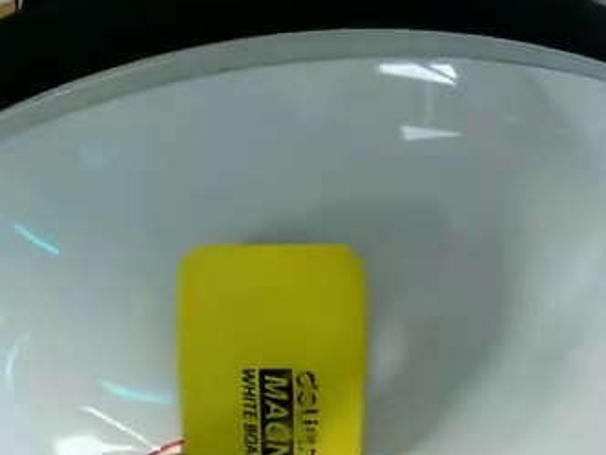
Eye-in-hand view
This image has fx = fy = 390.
Which one is deeper in the image, the surface at (261,444) or the surface at (431,220)?
The surface at (431,220).
Which one is deeper in the image, the surface at (504,106) or the surface at (181,293)?
The surface at (504,106).
Please report the distance between the lens and the surface at (203,112).
13.3 centimetres.
I'd like the distance from the camera to the surface at (380,249).
12.9 centimetres.
